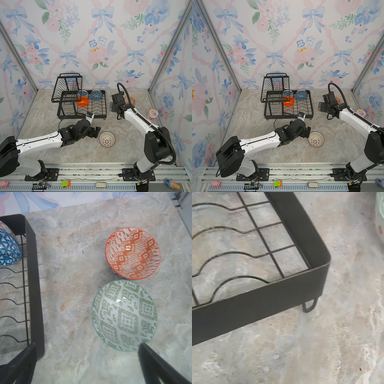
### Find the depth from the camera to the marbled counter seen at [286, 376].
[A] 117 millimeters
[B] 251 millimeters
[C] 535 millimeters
[B]

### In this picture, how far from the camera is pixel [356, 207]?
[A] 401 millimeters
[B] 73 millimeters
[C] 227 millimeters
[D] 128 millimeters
[A]

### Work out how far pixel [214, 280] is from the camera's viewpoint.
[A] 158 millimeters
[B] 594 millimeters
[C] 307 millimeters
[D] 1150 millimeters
[C]

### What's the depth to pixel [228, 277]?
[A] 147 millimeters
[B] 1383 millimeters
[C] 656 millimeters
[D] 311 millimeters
[D]

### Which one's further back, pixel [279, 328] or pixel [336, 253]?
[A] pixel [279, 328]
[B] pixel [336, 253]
[B]

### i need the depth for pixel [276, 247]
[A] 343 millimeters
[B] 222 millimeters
[A]

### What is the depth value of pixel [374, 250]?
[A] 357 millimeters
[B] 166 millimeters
[A]

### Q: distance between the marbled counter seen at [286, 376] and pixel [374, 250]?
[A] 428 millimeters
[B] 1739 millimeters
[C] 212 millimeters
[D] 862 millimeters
[C]

